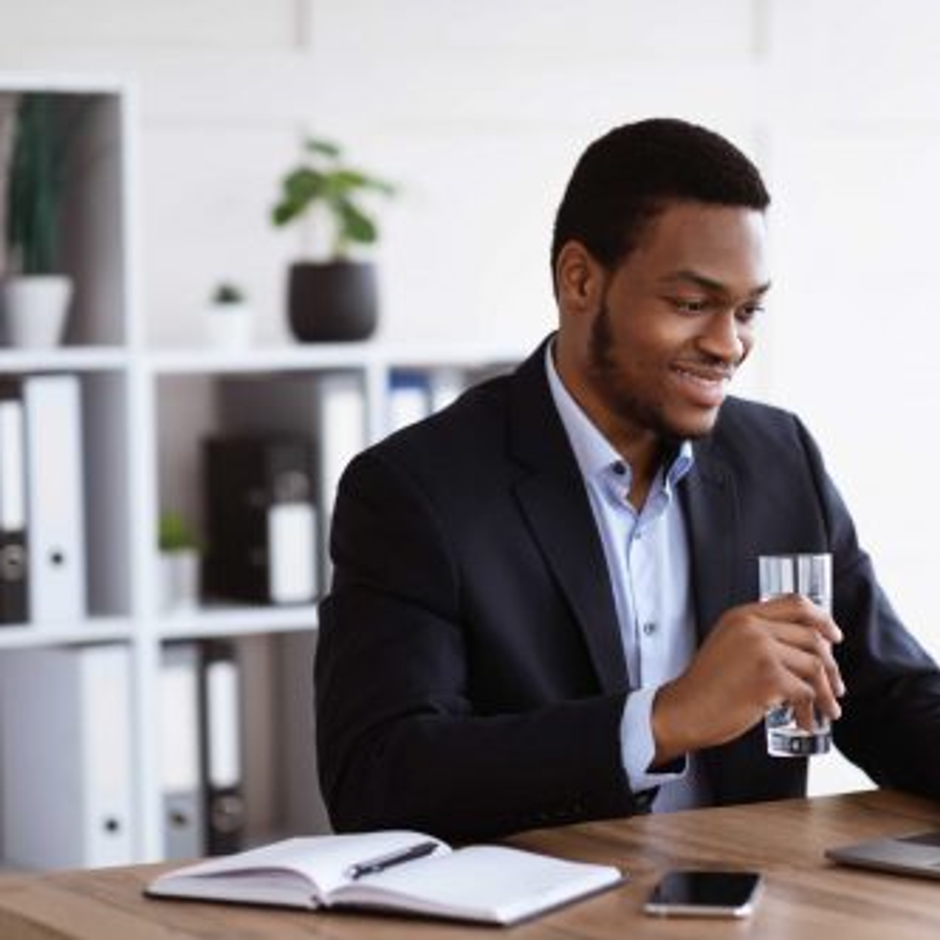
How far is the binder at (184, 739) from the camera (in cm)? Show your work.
Edges: (177, 644), (184, 859)
Actual size parallel to the image plane ≈ 34.7 cm
Apparent size = √((184 − 177)² + (859 − 644)²) = 215 px
Focal length ≈ 3700 px
Distance from the camera = focal length × actual size / apparent size = 3700 × 34.7 / 215 = 597.2 cm
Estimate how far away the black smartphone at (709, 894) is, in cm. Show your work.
Edges: (649, 892), (758, 894)
Actual size parallel to the image plane ≈ 8.6 cm
Apparent size = √((758 − 649)² + (894 − 892)²) = 109 px
Distance from the camera = focal length × actual size / apparent size = 3700 × 8.6 / 109 = 291.9 cm
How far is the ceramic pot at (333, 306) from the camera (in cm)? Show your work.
Edges: (286, 301), (379, 301)
Actual size parallel to the image plane ≈ 15.5 cm
Apparent size = 379 − 286 = 93 px
Distance from the camera = focal length × actual size / apparent size = 3700 × 15.5 / 93 = 616.7 cm
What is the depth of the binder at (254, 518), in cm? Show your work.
Edges: (261, 432), (261, 604)
Actual size parallel to the image plane ≈ 28.4 cm
Apparent size = 604 − 432 = 172 px
Distance from the camera = focal length × actual size / apparent size = 3700 × 28.4 / 172 = 610.9 cm
